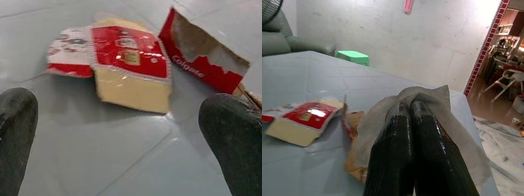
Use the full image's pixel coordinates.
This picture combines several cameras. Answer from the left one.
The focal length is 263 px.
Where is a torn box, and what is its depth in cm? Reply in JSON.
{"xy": [204, 56], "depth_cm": 25.4}
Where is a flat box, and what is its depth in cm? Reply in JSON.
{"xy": [123, 59], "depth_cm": 23.9}
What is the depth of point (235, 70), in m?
0.238
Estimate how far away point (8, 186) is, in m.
0.072
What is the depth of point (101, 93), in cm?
20.5
